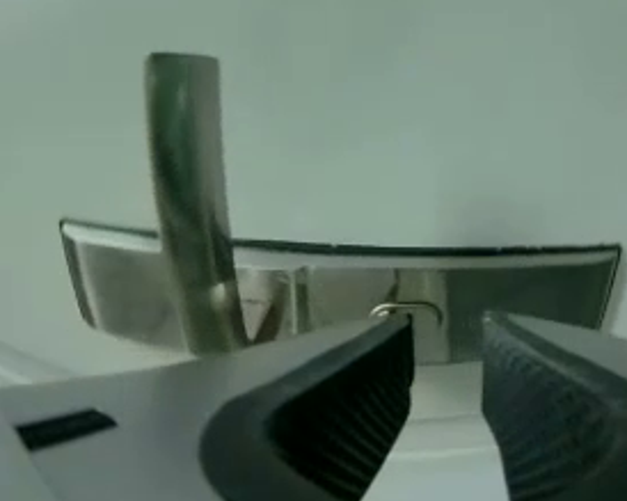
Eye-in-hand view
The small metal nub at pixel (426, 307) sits 205mm from the camera.
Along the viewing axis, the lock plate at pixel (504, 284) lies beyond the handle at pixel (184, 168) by 63mm.
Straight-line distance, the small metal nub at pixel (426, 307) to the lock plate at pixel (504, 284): 50mm.
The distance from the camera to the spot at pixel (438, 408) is 237mm.
